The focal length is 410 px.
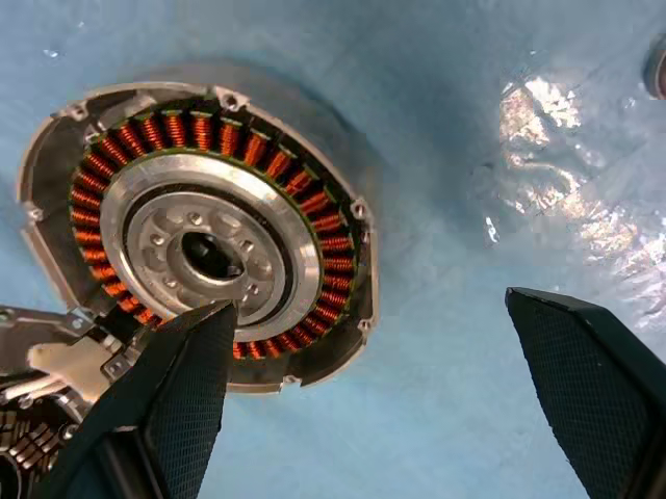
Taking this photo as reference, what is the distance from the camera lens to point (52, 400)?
0.414 ft

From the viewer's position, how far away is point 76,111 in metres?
0.101

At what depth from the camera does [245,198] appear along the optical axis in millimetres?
106

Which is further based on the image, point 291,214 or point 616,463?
point 291,214

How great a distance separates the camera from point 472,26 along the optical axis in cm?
9.7

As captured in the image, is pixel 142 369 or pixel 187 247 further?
pixel 187 247

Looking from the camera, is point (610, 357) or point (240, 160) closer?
point (610, 357)

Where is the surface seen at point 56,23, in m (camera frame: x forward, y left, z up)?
(0.119, 0.081, 0.068)

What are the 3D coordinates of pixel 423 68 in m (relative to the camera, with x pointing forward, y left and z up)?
(0.105, -0.023, 0.048)

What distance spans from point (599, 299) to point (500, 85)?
84 mm

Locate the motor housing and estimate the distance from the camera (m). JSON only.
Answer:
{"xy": [197, 228], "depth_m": 0.111}

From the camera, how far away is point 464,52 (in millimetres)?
101

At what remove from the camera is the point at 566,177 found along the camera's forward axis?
115mm

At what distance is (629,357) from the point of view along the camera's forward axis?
0.065m

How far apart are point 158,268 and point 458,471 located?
180 mm

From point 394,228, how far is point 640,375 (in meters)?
0.082

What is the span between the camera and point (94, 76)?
0.126 metres

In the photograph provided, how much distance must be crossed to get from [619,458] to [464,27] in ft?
0.309
